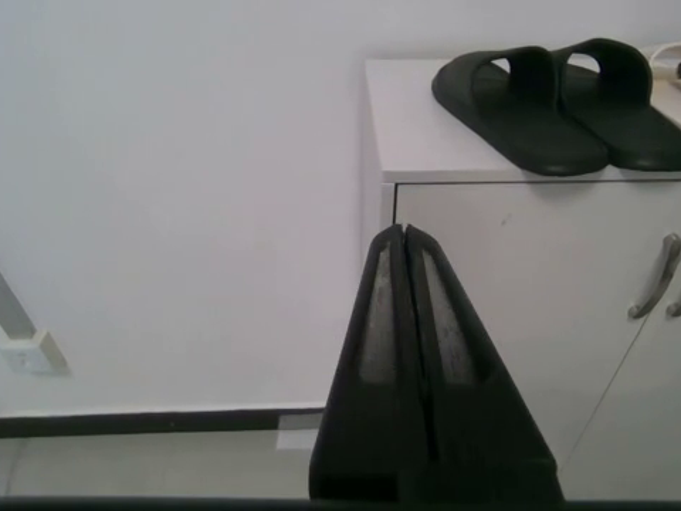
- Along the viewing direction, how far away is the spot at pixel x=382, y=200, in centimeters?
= 30.8
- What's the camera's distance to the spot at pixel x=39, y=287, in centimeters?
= 69.8
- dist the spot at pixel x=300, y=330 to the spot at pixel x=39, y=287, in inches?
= 15.3
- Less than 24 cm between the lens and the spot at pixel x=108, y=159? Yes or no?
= no
